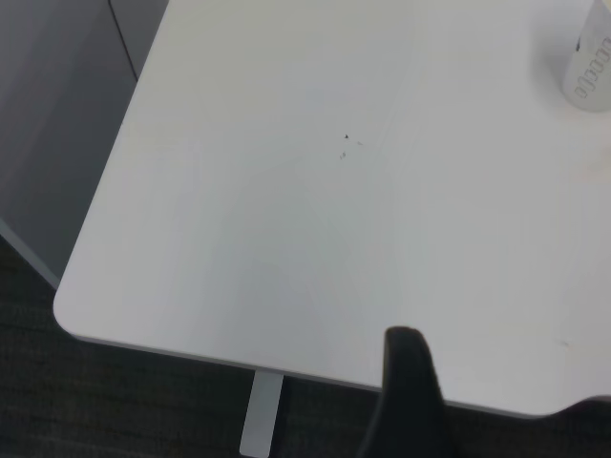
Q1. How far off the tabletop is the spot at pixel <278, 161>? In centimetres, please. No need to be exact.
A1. 0 cm

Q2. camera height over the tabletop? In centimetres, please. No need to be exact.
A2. 47 cm

